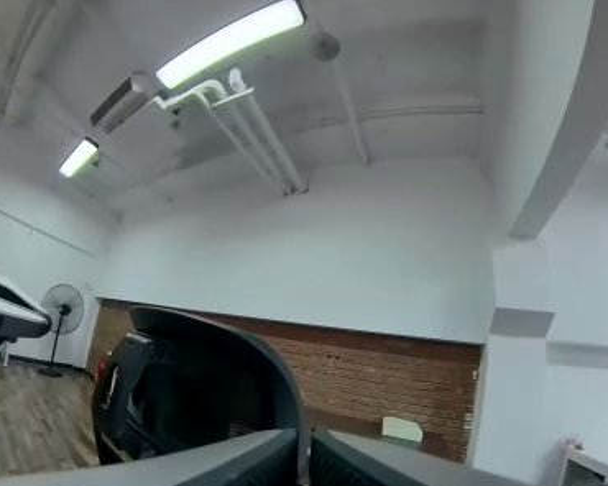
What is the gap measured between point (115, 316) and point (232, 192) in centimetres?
272.2

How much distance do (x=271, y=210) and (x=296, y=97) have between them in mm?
1156

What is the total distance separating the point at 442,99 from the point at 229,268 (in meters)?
2.58

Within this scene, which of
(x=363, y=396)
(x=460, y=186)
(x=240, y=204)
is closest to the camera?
(x=363, y=396)

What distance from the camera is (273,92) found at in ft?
7.37

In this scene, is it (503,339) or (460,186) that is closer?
(503,339)

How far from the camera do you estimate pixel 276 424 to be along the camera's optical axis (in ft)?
0.70

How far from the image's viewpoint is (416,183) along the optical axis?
7.525 ft

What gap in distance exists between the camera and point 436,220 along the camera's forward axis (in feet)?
6.63

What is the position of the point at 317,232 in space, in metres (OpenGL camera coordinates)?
(0.132, 0.104, -2.408)

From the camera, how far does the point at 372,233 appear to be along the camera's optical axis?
218.0cm

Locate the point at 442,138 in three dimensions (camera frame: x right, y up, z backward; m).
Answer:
(1.264, 1.032, -2.181)

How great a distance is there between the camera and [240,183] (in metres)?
3.30

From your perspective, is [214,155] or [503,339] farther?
[214,155]

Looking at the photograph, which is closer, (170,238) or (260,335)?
(260,335)

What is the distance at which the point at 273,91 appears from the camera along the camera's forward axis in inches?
87.82

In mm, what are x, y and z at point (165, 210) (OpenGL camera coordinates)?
(-2210, 595, -3829)

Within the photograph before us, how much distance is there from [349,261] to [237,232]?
1386 mm

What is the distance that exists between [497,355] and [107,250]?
230.33 inches

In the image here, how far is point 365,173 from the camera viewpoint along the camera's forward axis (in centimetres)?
257.7

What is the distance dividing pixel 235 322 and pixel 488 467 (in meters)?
2.45

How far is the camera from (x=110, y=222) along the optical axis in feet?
14.07

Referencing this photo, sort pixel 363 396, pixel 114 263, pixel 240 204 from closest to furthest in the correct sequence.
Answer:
pixel 363 396, pixel 240 204, pixel 114 263
